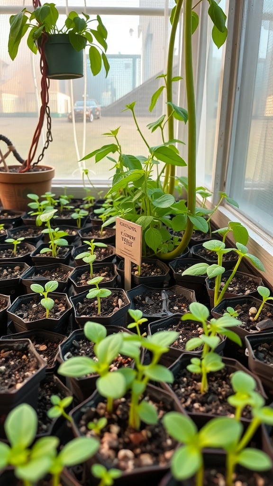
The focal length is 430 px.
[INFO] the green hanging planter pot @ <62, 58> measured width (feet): 0.5
